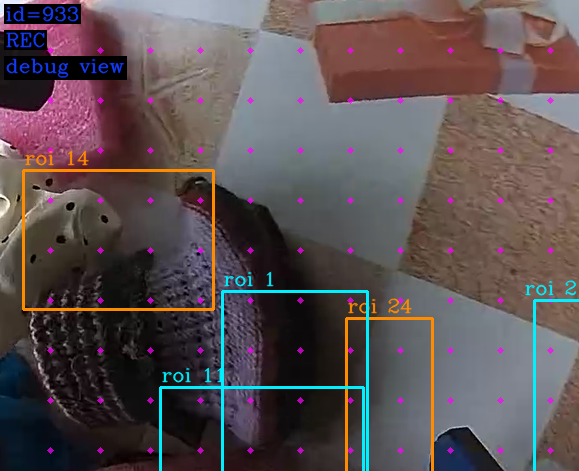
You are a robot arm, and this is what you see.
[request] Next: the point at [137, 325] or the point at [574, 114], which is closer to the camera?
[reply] It looks like the point at [137, 325] is nearer.
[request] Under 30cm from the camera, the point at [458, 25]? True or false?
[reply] True
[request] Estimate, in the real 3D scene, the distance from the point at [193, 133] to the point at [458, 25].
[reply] Just about 9.7cm.
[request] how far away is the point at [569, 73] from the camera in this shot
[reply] Roughly 14.7cm from the viewpoint.
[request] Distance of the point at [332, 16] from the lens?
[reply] Close to 16.2cm.
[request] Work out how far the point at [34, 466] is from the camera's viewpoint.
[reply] Its depth is about 13.7cm.
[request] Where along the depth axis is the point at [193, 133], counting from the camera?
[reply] 16.8cm or so.
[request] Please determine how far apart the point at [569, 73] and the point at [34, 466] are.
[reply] Around 21.6cm.
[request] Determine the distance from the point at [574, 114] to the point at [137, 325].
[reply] About 14.7cm apart.
